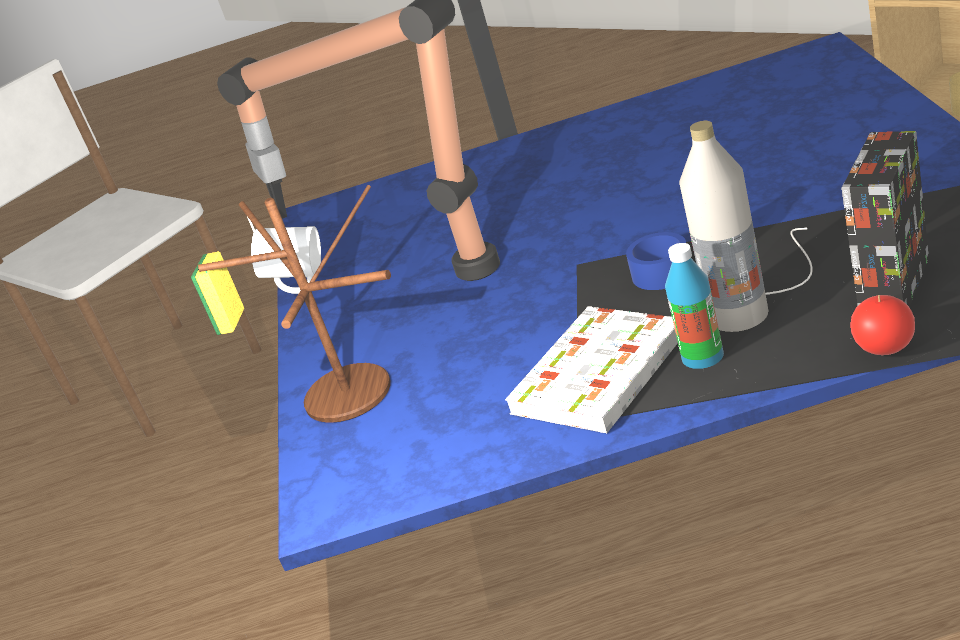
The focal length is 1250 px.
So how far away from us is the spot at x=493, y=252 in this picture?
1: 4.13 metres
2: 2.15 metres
2: 2.15 metres
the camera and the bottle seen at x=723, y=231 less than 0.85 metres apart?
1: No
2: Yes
1: No
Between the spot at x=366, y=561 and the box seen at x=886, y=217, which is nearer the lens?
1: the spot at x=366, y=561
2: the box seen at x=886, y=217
2: the box seen at x=886, y=217
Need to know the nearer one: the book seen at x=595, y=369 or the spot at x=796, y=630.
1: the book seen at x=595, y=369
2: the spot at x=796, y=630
1: the book seen at x=595, y=369
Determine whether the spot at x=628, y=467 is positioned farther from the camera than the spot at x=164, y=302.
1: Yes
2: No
2: No
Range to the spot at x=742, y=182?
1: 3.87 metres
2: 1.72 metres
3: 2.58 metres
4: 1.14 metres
2: 1.72 metres
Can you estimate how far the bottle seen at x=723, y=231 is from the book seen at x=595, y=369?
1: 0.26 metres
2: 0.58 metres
1: 0.26 metres
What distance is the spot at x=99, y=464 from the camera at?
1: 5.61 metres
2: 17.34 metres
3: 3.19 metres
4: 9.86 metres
3: 3.19 metres
